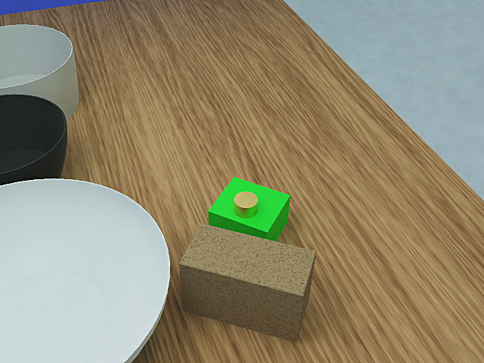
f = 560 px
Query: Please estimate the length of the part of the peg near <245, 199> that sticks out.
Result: ~1.6 cm
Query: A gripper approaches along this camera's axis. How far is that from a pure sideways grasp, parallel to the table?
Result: ~42 deg
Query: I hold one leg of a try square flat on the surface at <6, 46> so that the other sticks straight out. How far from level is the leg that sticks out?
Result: ~3 deg
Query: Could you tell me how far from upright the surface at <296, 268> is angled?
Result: ~90 deg
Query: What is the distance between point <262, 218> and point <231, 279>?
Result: ~11.1 cm
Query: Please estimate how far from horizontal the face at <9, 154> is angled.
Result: ~1 deg
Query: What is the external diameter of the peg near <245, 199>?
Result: ~2.5 cm
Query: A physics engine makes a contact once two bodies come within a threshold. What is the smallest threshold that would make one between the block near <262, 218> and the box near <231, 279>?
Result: ~3.7 cm
